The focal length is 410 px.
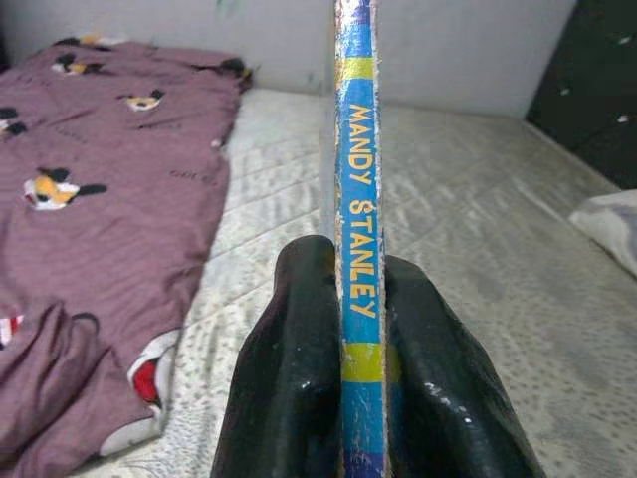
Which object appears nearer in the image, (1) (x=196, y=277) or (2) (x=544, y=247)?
(1) (x=196, y=277)

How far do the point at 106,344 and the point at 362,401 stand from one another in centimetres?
48.5

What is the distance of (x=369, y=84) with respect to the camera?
0.079m

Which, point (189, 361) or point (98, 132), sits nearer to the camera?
point (189, 361)

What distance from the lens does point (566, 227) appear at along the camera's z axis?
93.4cm

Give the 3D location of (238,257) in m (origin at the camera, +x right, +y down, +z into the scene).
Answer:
(-0.140, 0.030, 0.663)

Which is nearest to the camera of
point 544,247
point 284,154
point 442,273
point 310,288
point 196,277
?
point 310,288

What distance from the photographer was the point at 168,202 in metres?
0.719

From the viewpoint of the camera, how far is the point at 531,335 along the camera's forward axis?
2.029 feet

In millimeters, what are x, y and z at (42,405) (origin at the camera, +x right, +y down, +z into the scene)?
(-260, 154, 372)

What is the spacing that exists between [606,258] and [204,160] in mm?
873

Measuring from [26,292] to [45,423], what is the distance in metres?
0.212

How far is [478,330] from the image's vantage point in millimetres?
607

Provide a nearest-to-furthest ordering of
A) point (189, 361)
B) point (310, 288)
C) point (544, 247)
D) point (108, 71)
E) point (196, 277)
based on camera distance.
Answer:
point (310, 288), point (189, 361), point (196, 277), point (544, 247), point (108, 71)

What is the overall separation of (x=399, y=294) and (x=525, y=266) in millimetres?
791

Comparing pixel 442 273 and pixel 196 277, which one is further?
pixel 442 273

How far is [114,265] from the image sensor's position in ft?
1.886

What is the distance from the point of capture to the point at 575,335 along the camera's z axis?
63.6 centimetres

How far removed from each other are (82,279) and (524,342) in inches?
25.09

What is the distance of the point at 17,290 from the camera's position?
20.24 inches

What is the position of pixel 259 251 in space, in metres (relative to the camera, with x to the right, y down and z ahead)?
(-0.109, 0.021, 0.683)

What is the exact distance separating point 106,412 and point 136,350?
0.084m

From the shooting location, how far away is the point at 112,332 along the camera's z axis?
1.580ft
